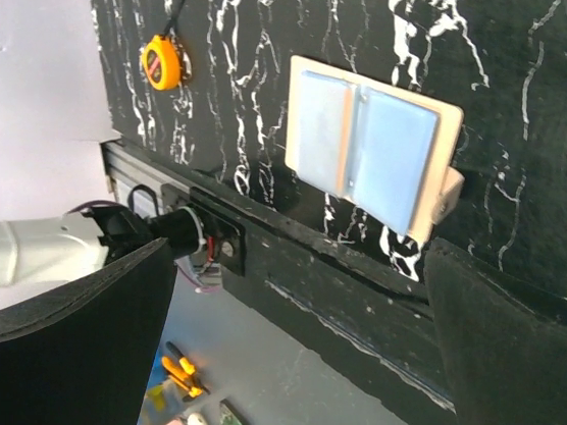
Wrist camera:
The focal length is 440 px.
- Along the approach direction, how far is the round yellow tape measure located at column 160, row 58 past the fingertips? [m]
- 0.371 metres.
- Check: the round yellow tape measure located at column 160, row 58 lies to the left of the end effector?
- Yes.
